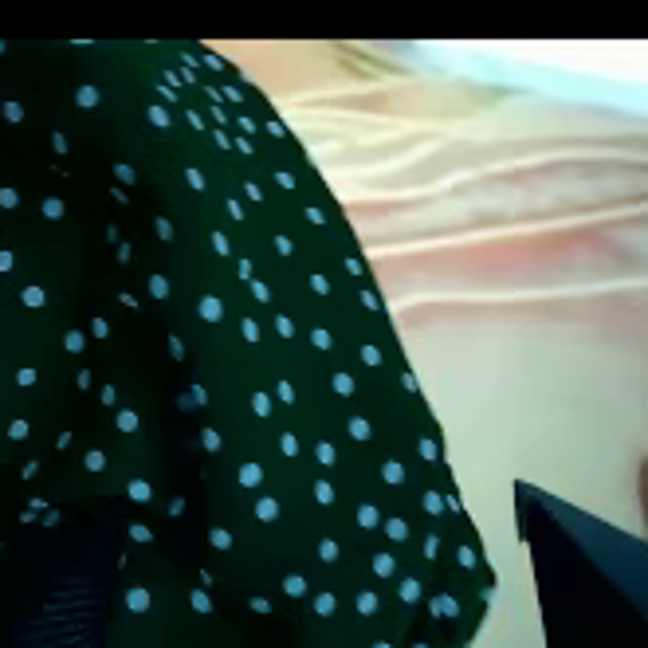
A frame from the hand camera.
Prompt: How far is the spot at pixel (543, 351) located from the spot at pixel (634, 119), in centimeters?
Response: 7.3 cm

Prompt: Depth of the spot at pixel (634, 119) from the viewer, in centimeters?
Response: 28.6 cm

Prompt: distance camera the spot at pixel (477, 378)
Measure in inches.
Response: 11.1 in

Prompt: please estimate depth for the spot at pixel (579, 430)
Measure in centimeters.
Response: 28.7 cm

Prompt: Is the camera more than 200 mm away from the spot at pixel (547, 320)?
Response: yes

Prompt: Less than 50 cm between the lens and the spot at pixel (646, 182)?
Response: yes

